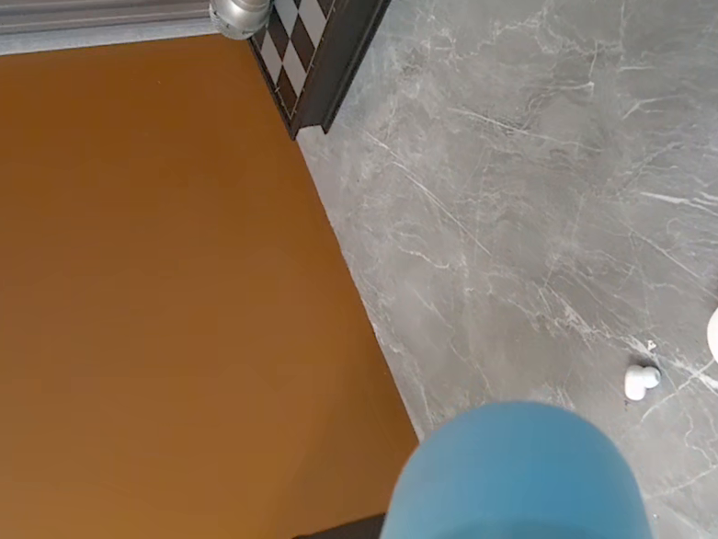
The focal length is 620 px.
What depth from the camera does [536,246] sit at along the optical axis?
0.427 metres

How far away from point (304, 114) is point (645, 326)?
399 mm

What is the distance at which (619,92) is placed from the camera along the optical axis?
1.066 ft

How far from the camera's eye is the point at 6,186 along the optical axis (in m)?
0.720

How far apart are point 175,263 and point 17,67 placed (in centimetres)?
23.8

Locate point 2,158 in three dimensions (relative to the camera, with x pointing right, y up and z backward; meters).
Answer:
(-0.333, 0.101, -0.727)

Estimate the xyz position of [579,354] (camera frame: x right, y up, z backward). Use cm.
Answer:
(15.8, -5.6, -41.9)

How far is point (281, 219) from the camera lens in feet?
2.610

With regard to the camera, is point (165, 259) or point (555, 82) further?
point (165, 259)

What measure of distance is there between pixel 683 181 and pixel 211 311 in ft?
1.820

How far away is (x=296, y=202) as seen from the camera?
2.648 feet

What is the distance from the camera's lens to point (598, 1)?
1.055 ft

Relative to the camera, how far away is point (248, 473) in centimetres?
71.1

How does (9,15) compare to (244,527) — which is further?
(9,15)

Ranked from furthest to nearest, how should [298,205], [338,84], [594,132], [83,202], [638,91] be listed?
[298,205] > [83,202] > [338,84] > [594,132] > [638,91]

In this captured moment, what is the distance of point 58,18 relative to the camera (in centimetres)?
76.7

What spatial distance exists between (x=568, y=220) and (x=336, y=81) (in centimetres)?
28.7

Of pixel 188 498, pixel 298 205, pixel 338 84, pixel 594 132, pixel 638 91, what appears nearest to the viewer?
pixel 638 91

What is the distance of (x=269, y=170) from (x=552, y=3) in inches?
19.87

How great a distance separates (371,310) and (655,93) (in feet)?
1.492

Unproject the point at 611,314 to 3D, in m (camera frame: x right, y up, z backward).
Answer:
(0.165, -0.027, -0.379)

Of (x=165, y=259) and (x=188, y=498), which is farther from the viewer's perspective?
(x=165, y=259)

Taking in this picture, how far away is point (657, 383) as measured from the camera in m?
0.352
